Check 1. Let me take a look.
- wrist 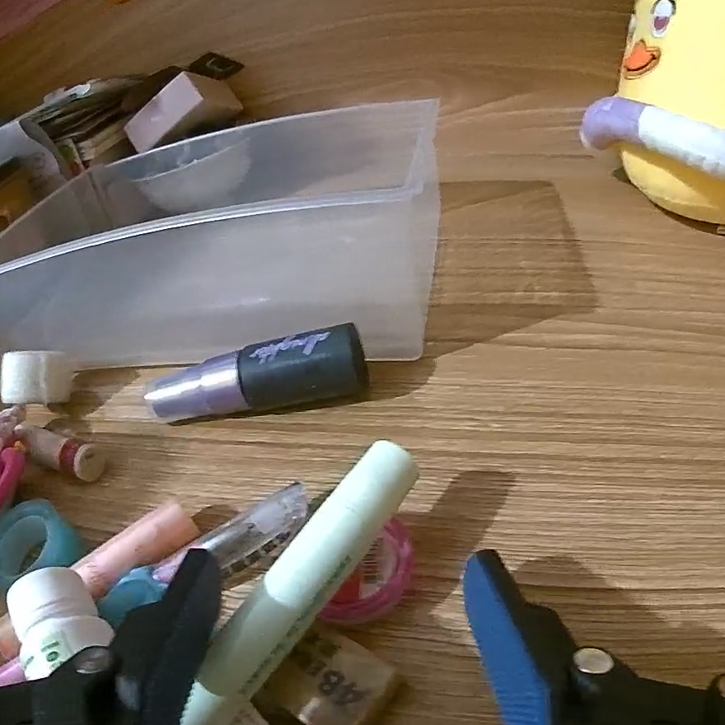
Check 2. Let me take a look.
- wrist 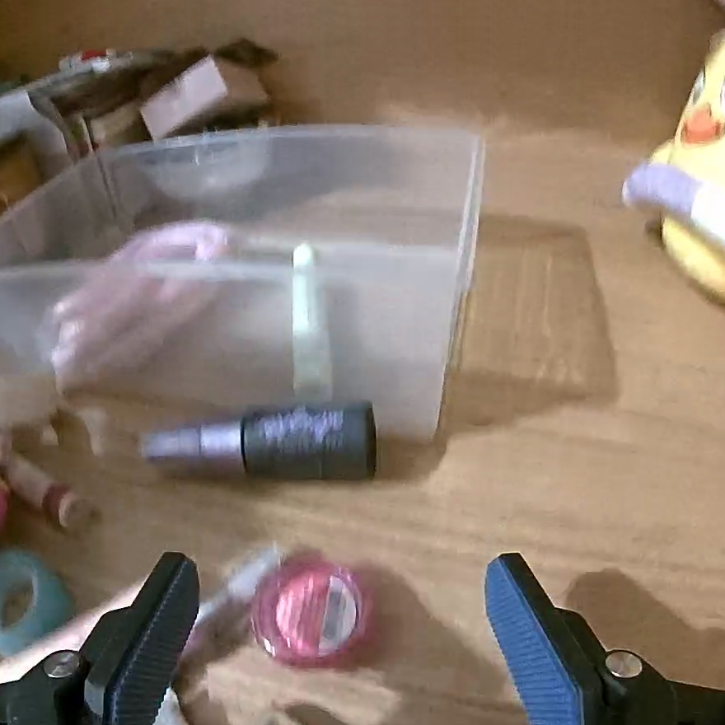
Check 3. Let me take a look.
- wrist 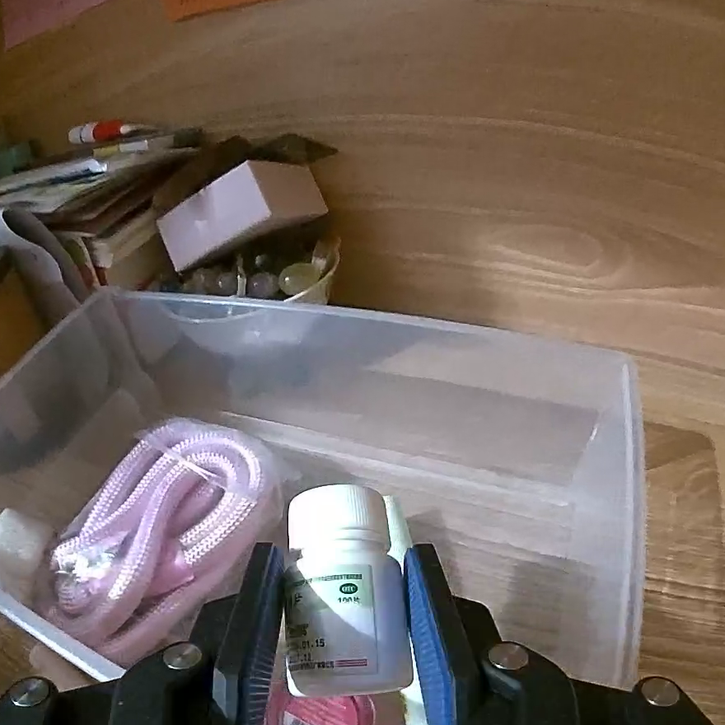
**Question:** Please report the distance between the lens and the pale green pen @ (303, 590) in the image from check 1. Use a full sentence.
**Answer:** Seen from the camera, the pale green pen @ (303, 590) in the image from check 1 lies at a depth of 11.1 cm.

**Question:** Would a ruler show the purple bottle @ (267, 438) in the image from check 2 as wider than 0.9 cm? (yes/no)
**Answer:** yes

